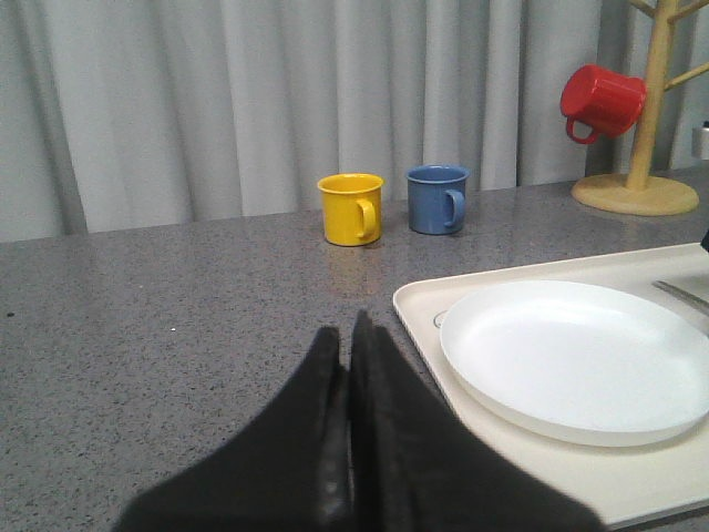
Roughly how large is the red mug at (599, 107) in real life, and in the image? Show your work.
Actual span ≈ 9.8 cm
Edges: (561, 96), (636, 118)
Span in the image = sqrt((636 - 561)^2 + (118 - 96)^2) = 78 px
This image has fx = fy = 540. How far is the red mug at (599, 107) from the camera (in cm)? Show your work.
Distance = focal length * actual span / span in the image = 540 * 9.8 / 78 = 67.8 cm
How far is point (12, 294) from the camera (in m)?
0.557
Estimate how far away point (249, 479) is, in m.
0.063
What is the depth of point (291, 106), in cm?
72.1
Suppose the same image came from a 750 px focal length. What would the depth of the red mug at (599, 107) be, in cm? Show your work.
Distance = focal length * actual span / span in the image = 750 * 9.8 / 78 = 94.2 cm
